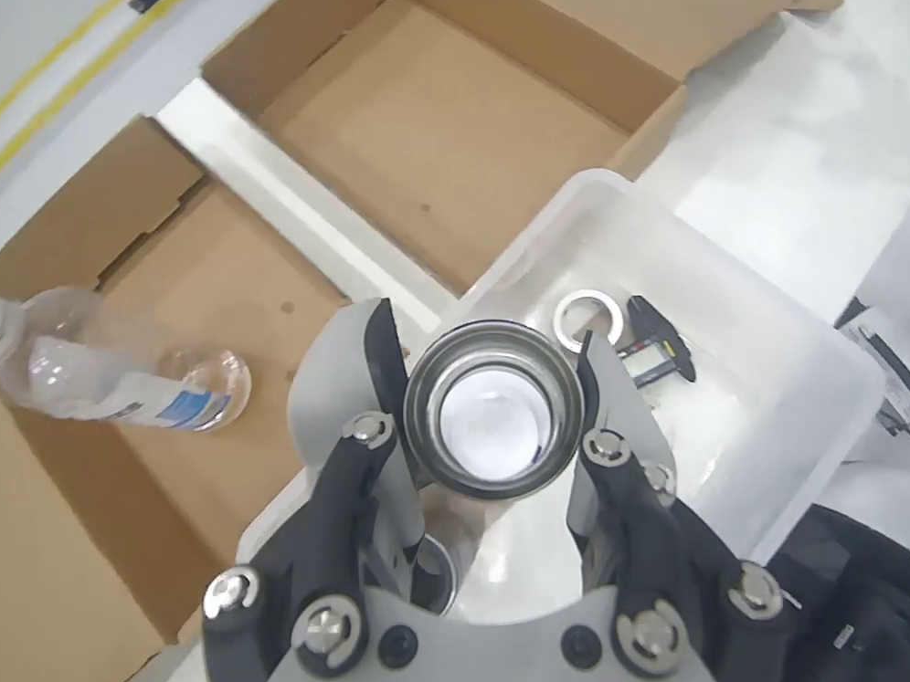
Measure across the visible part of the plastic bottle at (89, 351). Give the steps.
True size ≈ 6.3 cm
Endpoints: (67, 417), (105, 305)
Size in pixels = √((105 − 67)² + (417 − 305)²) = 118 px
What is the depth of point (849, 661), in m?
0.612
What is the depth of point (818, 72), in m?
0.365
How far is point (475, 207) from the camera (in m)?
0.359
